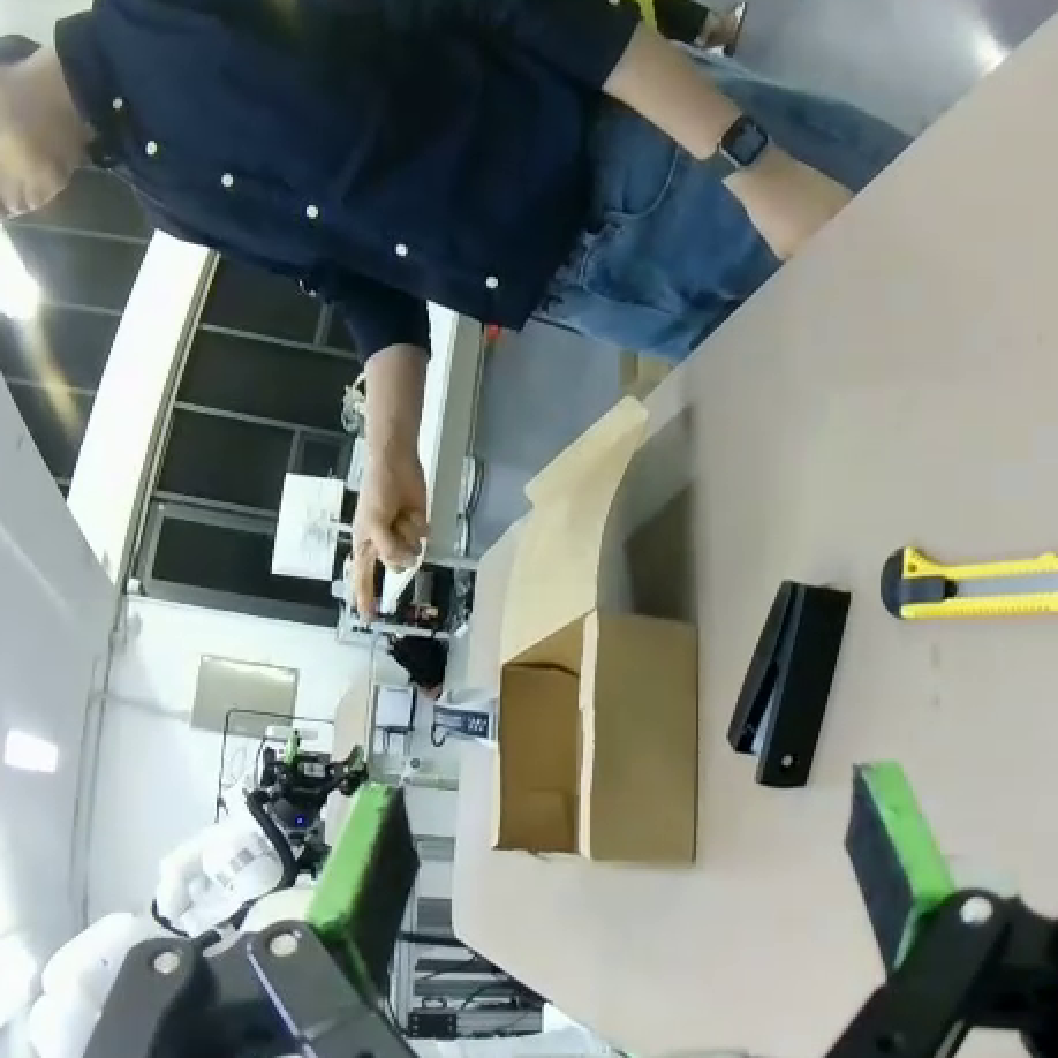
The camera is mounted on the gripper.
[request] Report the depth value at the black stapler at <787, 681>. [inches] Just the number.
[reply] 18.2
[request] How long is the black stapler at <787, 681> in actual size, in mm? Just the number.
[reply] 120
